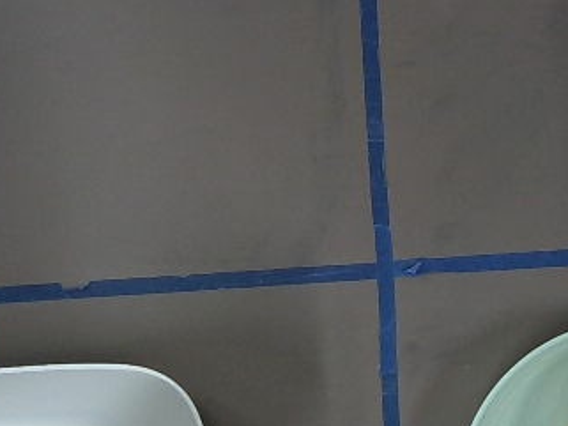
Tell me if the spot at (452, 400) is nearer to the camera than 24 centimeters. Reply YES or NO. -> NO.
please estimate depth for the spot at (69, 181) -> Approx. 48.9 centimeters.
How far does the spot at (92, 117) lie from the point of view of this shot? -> Approx. 48.8 centimeters.
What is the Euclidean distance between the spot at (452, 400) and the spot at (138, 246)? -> Approx. 20.9 centimeters.
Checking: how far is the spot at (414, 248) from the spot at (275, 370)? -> Approx. 11.1 centimeters.
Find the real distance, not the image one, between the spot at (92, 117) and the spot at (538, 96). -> Approx. 26.3 centimeters.
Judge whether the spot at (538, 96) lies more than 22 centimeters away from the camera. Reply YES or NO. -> YES.
